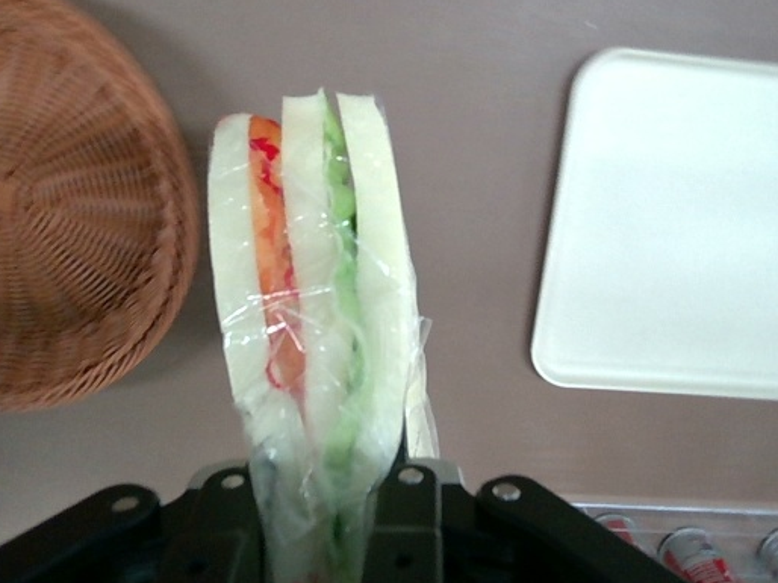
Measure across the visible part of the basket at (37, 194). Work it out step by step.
Real span ≈ 26.2 cm
Edges: (65, 2), (65, 400)
Span in pixels = 400 - 2 = 398 px
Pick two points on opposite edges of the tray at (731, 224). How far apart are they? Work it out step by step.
Real span ≈ 27.3 cm
Edges: (713, 395), (735, 61)
Span in pixels = √((735 - 713)² + (395 - 61)²) = 335 px
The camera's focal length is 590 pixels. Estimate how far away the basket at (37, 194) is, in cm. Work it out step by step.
Depth = focal length · real span / span in pixels = 590 · 26.2 / 398 = 38.8 cm
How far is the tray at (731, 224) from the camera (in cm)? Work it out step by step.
Depth = focal length · real span / span in pixels = 590 · 27.3 / 335 = 48.1 cm
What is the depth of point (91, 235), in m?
0.416
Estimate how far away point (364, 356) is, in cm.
11.9
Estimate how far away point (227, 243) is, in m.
0.121
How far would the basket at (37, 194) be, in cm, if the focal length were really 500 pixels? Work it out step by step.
Depth = focal length · real span / span in pixels = 500 · 26.2 / 398 = 32.9 cm
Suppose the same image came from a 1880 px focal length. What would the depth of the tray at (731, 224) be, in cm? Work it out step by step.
Depth = focal length · real span / span in pixels = 1880 · 27.3 / 335 = 153.2 cm
